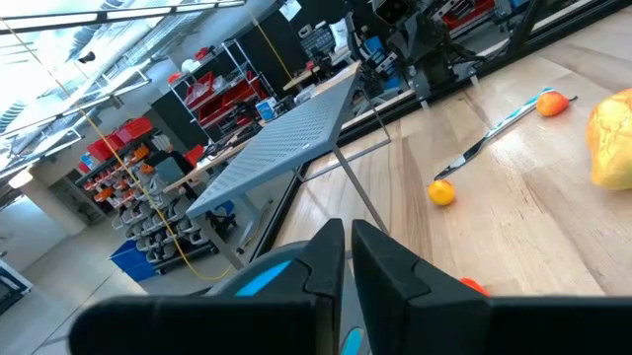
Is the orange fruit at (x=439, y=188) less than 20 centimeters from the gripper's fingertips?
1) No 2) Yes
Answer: 1
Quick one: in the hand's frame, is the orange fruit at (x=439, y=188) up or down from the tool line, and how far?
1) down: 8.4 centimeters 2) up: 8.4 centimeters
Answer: 1
